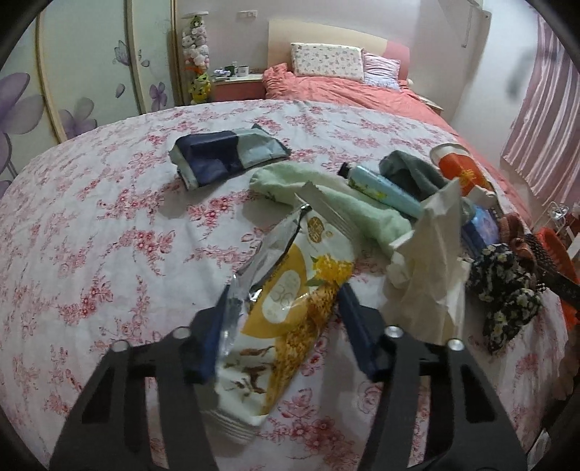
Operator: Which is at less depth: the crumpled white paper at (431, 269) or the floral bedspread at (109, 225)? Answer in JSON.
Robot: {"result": "crumpled white paper"}
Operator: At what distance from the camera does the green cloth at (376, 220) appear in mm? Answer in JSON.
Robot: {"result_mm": 144}
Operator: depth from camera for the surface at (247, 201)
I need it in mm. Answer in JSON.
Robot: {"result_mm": 176}
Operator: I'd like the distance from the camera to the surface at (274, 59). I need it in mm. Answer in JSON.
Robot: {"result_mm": 1534}
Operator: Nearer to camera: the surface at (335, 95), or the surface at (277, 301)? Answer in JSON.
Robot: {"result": "surface at (277, 301)"}
